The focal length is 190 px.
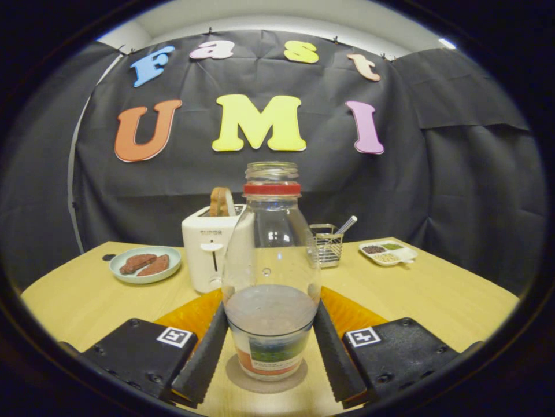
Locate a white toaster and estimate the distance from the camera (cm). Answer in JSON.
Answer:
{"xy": [207, 249], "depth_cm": 27.3}

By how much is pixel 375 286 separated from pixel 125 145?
986mm

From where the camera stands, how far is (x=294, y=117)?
653 millimetres

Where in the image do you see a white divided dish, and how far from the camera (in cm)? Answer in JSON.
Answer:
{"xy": [388, 252], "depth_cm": 48.0}

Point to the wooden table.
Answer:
[427, 295]

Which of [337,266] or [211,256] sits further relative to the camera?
[337,266]

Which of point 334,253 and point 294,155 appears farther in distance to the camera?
point 294,155

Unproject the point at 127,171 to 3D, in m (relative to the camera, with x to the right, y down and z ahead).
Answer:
(-0.583, -0.174, 0.557)

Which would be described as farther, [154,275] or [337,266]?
[337,266]

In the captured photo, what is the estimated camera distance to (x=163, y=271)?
319 millimetres

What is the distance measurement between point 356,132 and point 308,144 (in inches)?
9.36

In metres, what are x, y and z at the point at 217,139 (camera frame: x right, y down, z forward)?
(-0.210, -0.282, 0.611)

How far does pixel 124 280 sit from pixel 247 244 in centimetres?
38.0

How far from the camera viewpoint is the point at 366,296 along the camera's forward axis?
295 mm

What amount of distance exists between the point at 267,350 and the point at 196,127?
0.739m

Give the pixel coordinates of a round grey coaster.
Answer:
[242,379]

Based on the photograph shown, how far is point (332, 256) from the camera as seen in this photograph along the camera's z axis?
435 millimetres

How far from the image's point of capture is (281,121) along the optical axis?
646 millimetres

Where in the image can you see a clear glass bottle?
[271, 255]

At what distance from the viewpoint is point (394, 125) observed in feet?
2.390

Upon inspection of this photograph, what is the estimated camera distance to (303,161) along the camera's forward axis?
2.164 feet

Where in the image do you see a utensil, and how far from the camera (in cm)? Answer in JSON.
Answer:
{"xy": [348, 224], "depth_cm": 40.9}

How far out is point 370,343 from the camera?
0.179 feet
